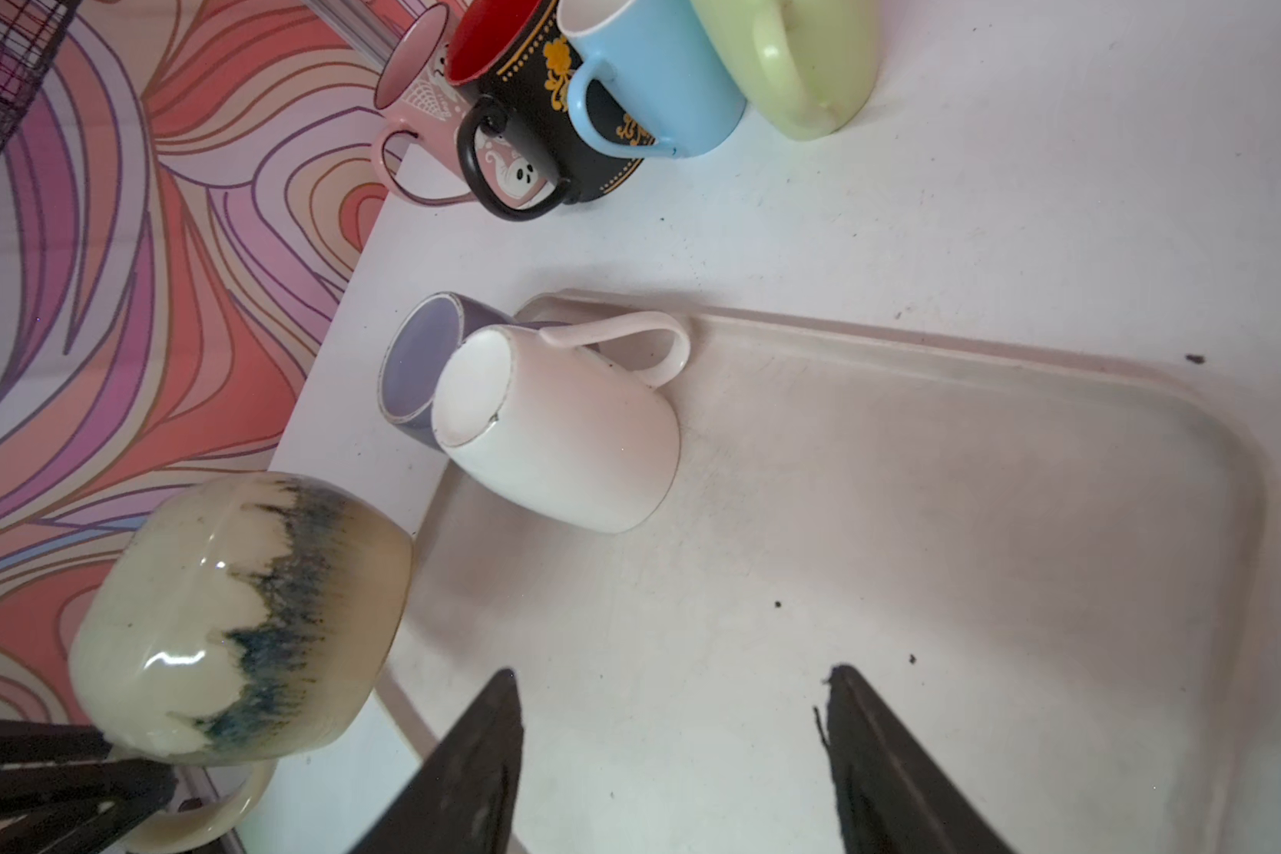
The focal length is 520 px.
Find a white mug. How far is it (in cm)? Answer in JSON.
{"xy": [558, 427], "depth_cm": 21.4}
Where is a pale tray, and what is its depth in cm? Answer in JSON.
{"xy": [998, 526], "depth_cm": 18.5}
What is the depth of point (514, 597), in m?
0.302
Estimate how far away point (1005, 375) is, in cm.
19.8
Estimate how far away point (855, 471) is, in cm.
21.9
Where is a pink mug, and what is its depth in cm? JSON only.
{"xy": [415, 97], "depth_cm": 35.9}
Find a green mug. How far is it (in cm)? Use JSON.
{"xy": [783, 1], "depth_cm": 21.5}
